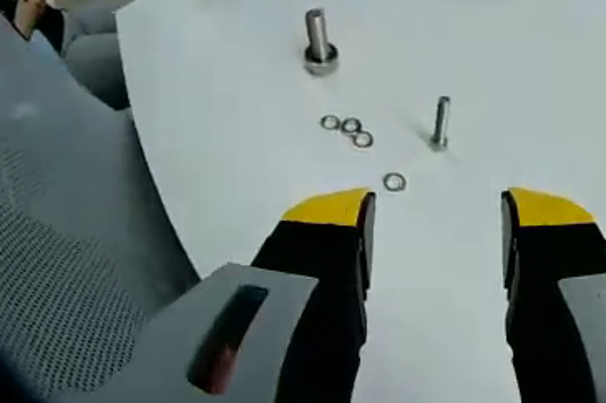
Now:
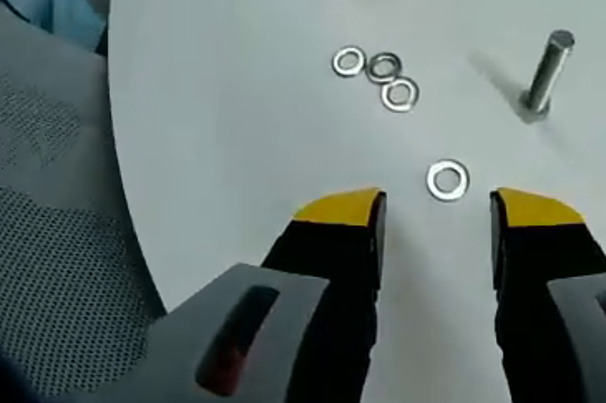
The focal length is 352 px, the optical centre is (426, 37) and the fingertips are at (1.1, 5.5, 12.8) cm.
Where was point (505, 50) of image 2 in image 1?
[426, 108]
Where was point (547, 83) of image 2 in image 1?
[442, 125]
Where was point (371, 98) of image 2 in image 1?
[343, 144]
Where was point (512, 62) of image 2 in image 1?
[426, 120]
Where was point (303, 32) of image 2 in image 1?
[295, 107]
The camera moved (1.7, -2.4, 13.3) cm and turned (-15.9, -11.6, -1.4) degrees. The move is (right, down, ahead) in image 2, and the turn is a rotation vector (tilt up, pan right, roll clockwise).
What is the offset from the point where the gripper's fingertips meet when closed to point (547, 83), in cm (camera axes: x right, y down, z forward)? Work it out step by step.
Match in image 1: (442, 125)
Lens distortion: small
Corrected for the turn = (442, 125) rotated by (15.9, 11.6, 1.4) degrees = (513, 28)
Disparity in y = 28 − 83 = -55 px
Pixels from centre = 28 − 37 = -9 px
Depth = (focal length × move down − pixels from centre × move ahead) / disparity = (352 × (-2.4) − (-9) × 13.3) / (-55) = (-844.8 − (-119.7)) / (-55) = -725.1 / (-55) = 13.2 cm
Right of the camera ≈ 4.7 cm
Down from the camera ≈ 1.8 cm
From the fingertips = (right, down, depth) − fingertips = (4.7, 1.8, 13.2) − (1.1, 5.5, 12.8) = (3.6, -3.7, 0.4) cm
Would closing now pinch that exact spot? no
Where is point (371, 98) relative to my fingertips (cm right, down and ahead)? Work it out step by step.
Match in image 1: (343, 144)
Lens distortion: too large to triangulate
Estimated depth ≈ 17.4 cm
Right of the camera = (x − centre x) × depth / focal length = (371 − 426) × 17.4 / 352 = -2.7 cm
Down from the camera = (y − centre y) × depth / focal length = (98 − 37) × 17.4 / 352 = 3.0 cm
From the fingertips = (right, down, depth) − fingertips = (-2.7, 3.0, 17.4) − (1.1, 5.5, 12.8) = (-3.8, -2.5, 4.6) cm
Would closing now pinch that exact spot? no
